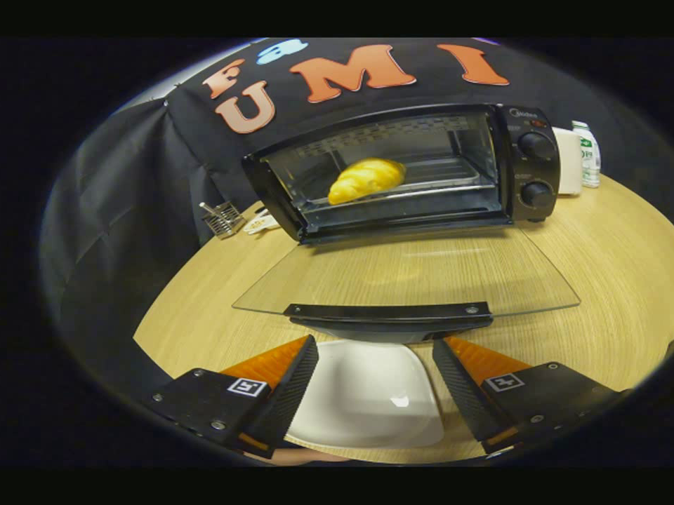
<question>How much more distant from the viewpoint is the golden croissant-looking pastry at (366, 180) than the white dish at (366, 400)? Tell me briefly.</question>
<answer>Just about 9.2 centimeters.</answer>
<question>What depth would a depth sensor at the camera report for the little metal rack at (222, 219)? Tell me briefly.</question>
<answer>About 66.8 centimeters from the camera.</answer>
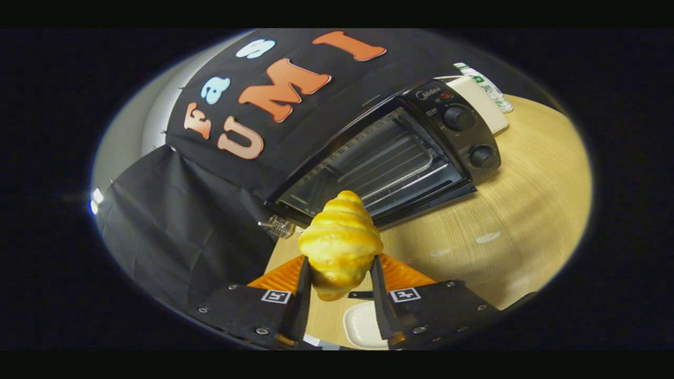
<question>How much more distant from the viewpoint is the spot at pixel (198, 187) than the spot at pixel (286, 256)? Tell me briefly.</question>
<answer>Just about 26.6 centimeters.</answer>
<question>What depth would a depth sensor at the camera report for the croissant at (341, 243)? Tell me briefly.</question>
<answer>About 11.6 centimeters from the camera.</answer>
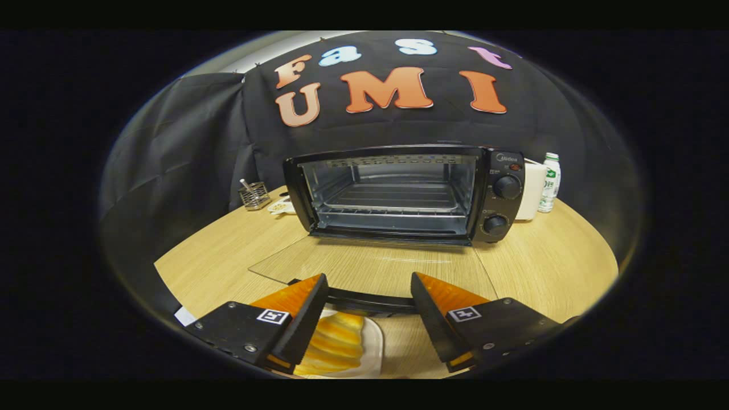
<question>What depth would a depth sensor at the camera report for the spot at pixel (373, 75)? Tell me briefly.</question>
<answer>About 55.1 centimeters from the camera.</answer>
